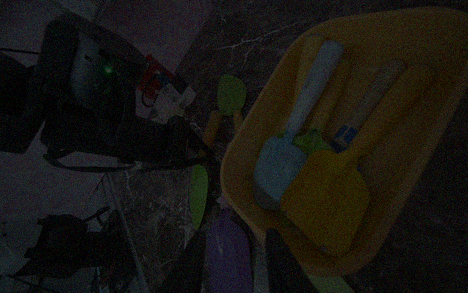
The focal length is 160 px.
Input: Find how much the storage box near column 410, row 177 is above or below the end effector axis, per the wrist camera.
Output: In the gripper frame, the vertical correction needed to align with the storage box near column 410, row 177 is 1.9 cm up.
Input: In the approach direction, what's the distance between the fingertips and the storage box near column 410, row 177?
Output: Along the gripper's pointing direction, the storage box near column 410, row 177 lies ahead of the fingertips by 3.2 cm.
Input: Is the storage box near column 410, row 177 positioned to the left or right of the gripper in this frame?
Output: Compared with the jaws, the storage box near column 410, row 177 is off to the right.
